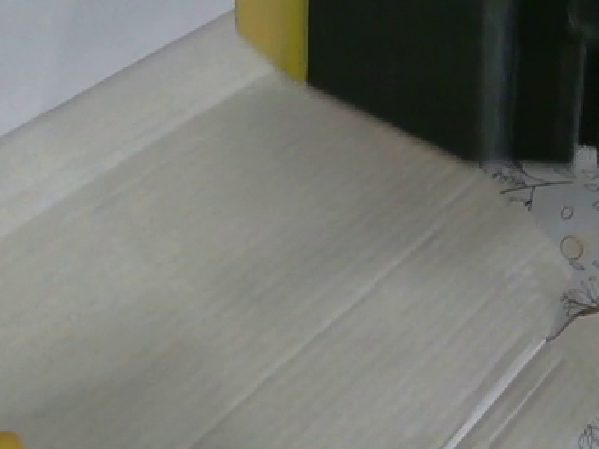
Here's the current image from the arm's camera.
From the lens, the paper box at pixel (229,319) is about 191 mm away.
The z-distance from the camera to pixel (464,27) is 96 mm.
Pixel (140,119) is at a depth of 204 mm.
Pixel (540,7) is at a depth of 96 mm.
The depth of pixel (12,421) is 169 mm.
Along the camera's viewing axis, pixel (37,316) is 179 mm out.
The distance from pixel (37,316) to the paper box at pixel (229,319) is 53 mm.
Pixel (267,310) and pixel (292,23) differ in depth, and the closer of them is pixel (292,23).
